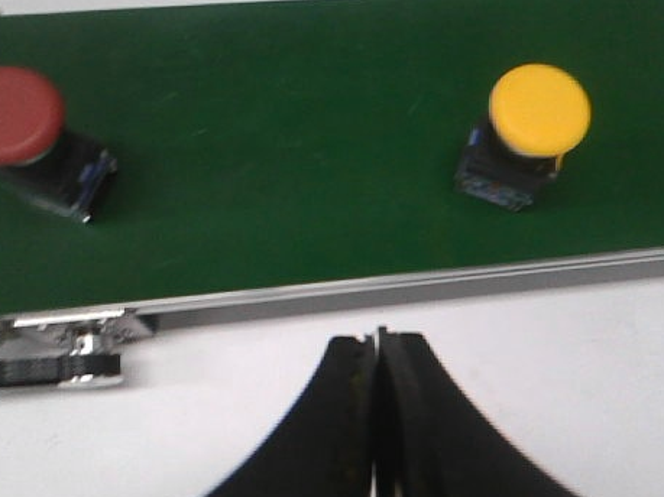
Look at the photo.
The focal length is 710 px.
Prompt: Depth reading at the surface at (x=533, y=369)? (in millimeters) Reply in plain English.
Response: The surface at (x=533, y=369) has a depth from the camera of 381 mm.

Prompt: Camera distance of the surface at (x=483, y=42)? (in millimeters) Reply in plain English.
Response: The surface at (x=483, y=42) has a depth from the camera of 351 mm.

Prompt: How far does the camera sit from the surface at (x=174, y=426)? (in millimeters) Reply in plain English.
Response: The scene depth at the surface at (x=174, y=426) is 366 mm.

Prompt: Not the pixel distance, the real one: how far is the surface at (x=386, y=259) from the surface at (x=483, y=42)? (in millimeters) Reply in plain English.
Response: As the crow flies, the surface at (x=386, y=259) to the surface at (x=483, y=42) is 124 mm.

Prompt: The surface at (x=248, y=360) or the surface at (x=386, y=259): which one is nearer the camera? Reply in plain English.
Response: The nearer to the camera, of the surface at (x=248, y=360) and the surface at (x=386, y=259), is the surface at (x=386, y=259).

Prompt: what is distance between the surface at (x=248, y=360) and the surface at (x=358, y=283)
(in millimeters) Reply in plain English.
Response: The surface at (x=248, y=360) and the surface at (x=358, y=283) are 90 mm apart.

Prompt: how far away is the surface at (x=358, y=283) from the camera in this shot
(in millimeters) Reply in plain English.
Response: The image puts the surface at (x=358, y=283) at a depth of 320 mm.

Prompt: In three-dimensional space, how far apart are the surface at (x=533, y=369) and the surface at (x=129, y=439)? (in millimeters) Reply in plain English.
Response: The surface at (x=129, y=439) lies at a distance from the surface at (x=533, y=369) of about 211 mm.

